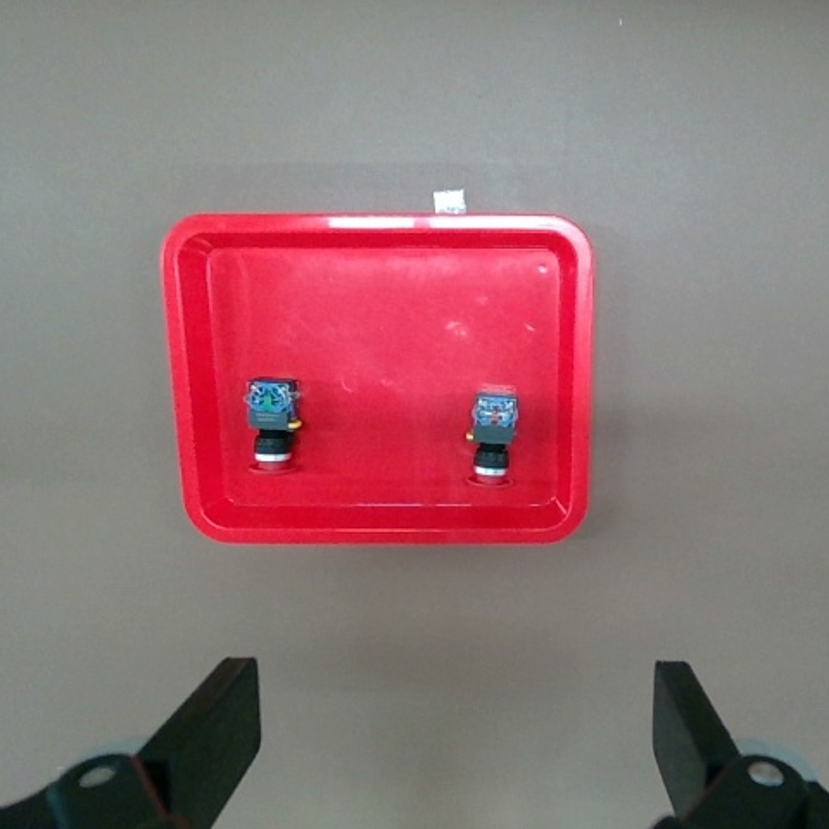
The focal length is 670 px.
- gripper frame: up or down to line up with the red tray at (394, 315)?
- up
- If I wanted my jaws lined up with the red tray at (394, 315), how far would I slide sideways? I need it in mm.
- 77mm left
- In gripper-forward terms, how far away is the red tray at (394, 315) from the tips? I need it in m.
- 0.391m
